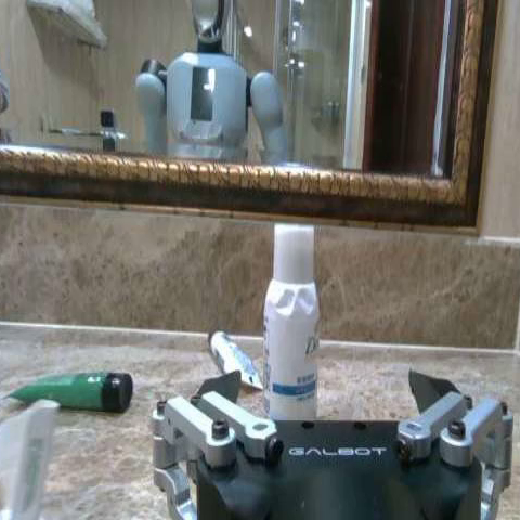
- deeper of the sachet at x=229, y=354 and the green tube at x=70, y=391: sachet
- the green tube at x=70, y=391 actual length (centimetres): 10.5
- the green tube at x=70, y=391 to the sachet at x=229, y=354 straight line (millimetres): 148
